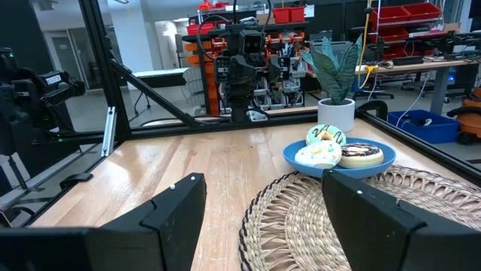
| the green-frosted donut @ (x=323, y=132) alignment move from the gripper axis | 16.2 cm right / 11.7 cm down |
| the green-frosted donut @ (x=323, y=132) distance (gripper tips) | 44.2 cm |
